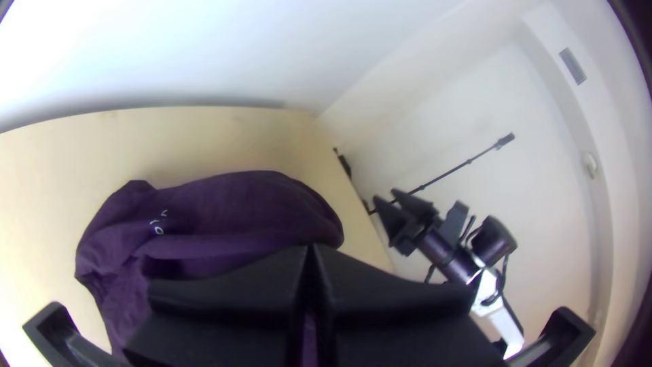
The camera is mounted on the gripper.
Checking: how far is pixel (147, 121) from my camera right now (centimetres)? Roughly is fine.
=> It's roughly 36 centimetres from the lens.
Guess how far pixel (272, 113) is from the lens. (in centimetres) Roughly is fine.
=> It's 63 centimetres away.
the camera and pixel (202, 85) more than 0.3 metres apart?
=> Yes
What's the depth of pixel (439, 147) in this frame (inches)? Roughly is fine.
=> Roughly 64 inches.
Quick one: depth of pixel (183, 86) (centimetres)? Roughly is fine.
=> Close to 51 centimetres.
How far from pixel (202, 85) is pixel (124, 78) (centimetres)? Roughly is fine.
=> Around 23 centimetres, point to point.
